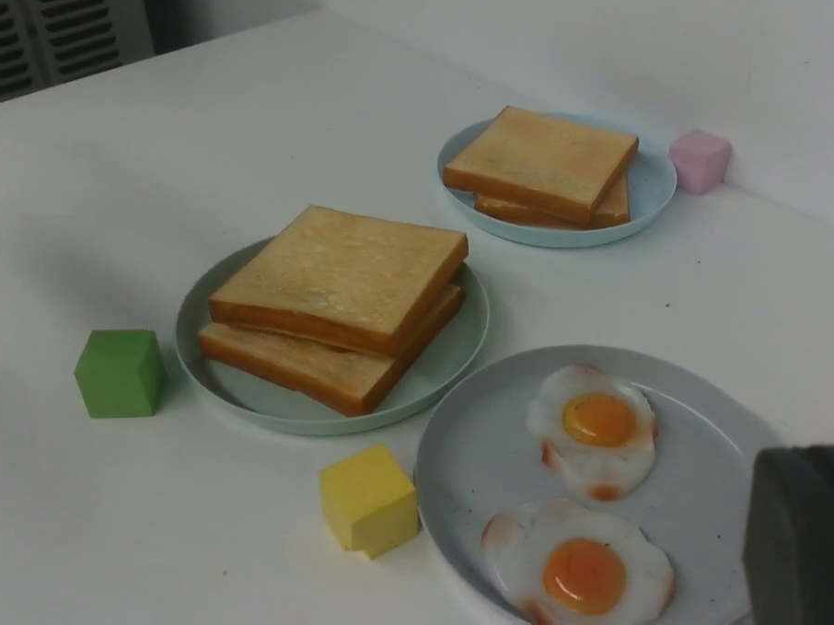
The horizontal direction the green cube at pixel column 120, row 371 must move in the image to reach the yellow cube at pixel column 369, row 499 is right.
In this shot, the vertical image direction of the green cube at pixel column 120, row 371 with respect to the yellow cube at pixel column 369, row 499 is up.
